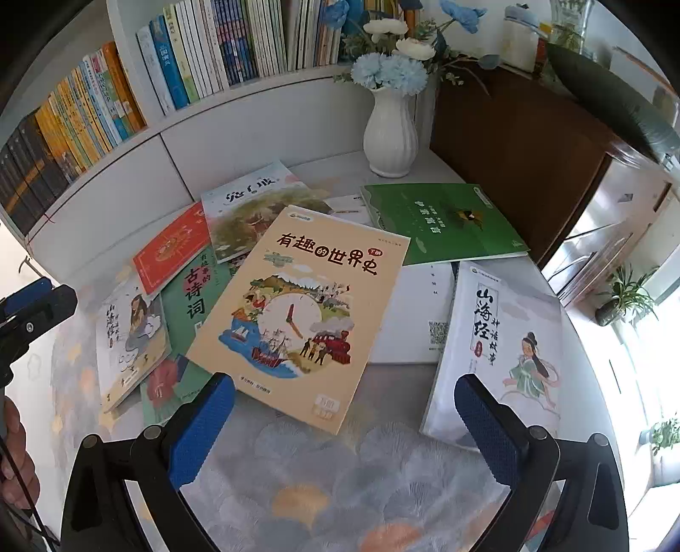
Input: How far is the point at column 399, row 251 from where the picture was taken? I need it in inches. Number only.
Output: 11.6
Input: How far off is the point at column 225, row 159 from whoever took this picture? I need it in inches. Number only.
Output: 15.8
Input: Which is nearer in depth, the point at column 225, row 473 or the point at column 489, row 121?
Output: point at column 225, row 473
Input: which of the point at column 522, row 378 and the point at column 328, row 503 does the camera see from farther away
Output: point at column 522, row 378
Input: How far is the point at column 207, row 257 from me, looking through this camera? I need it in inches. Number only.
Output: 12.6
